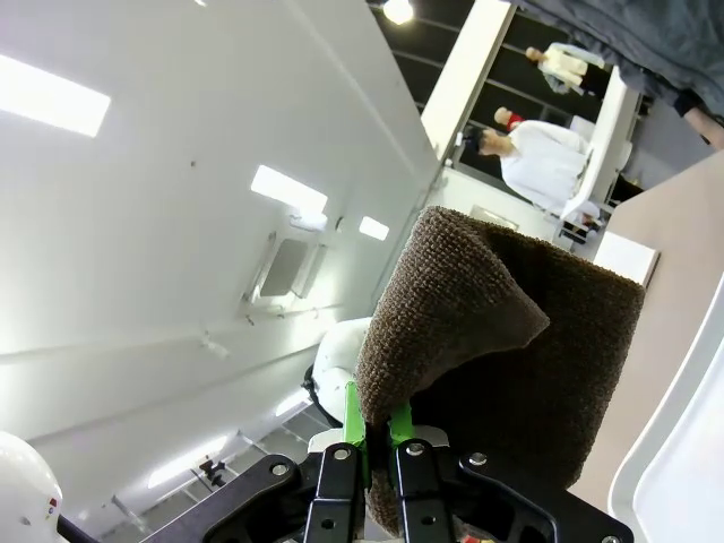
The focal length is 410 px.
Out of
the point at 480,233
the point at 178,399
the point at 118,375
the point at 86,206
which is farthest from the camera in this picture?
the point at 178,399

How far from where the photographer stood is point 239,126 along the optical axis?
2094 mm

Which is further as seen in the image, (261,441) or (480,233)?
(261,441)

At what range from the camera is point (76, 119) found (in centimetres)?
120.8

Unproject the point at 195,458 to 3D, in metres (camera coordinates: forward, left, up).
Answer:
(3.120, 1.431, -1.537)

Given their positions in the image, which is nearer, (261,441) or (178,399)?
(178,399)

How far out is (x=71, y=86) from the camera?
3.673 ft

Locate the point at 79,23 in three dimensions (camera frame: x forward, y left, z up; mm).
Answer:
(1012, 1007, 912)

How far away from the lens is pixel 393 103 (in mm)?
3672

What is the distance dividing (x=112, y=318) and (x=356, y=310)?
378.5 cm

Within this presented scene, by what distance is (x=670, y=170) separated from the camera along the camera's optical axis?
2445 millimetres

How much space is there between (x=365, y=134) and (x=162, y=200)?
2128 millimetres

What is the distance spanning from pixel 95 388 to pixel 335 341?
1.60 m

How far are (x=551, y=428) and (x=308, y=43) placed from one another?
260.0 centimetres

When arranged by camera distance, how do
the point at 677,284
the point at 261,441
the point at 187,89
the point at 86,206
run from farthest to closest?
1. the point at 261,441
2. the point at 187,89
3. the point at 86,206
4. the point at 677,284

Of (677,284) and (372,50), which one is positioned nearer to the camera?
(677,284)

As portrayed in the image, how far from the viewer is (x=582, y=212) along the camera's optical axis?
166.5 cm

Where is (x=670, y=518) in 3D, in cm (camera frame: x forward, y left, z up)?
(24.2, -26.9, -20.9)

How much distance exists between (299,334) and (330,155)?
182.4 cm

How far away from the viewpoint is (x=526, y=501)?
8.6 centimetres

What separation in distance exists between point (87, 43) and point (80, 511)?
2688mm

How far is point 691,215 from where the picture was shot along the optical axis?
47.9 cm

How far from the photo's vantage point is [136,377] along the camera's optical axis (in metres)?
2.14
